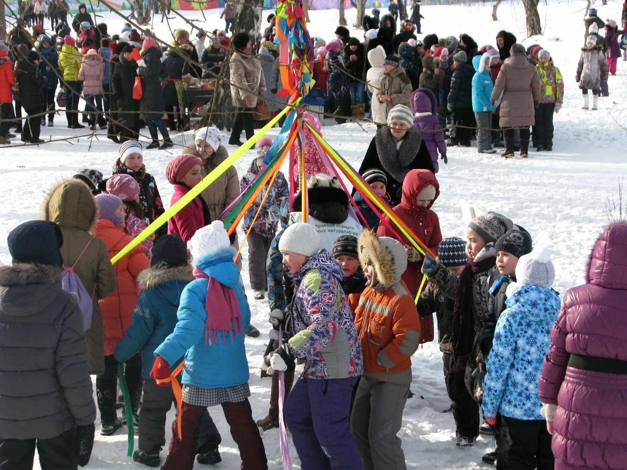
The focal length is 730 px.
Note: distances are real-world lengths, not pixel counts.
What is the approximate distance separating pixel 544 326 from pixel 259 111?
1058 cm

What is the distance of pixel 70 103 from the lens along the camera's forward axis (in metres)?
15.3

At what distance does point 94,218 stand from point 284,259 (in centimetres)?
134

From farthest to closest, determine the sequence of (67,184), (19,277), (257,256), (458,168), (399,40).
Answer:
(399,40) > (458,168) > (257,256) > (67,184) > (19,277)

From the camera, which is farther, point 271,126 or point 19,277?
point 271,126

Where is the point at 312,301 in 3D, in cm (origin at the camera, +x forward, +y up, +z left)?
(377, -34, 1)

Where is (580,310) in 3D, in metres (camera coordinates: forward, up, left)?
(3.15, -0.32, -1.14)

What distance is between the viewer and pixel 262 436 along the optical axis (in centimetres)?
466

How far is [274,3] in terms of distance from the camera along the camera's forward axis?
7.49 metres

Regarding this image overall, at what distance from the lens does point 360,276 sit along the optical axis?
14.8 ft

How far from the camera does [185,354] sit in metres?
4.05

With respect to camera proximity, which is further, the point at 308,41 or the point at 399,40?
the point at 399,40

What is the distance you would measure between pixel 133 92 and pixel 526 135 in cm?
670

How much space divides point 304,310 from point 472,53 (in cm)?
1113

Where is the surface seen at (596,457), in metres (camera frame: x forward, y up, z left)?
(3.16, -0.96, -1.22)

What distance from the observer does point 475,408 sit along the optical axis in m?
4.50

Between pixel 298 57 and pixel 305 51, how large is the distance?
0.08 meters

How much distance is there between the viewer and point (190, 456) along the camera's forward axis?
3.98m

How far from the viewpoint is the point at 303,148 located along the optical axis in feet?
17.4

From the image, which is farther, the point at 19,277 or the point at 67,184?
the point at 67,184

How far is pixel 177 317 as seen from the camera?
3916 mm

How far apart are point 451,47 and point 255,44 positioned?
13.6ft

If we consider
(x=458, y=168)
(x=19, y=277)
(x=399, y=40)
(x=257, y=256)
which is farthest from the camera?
(x=399, y=40)
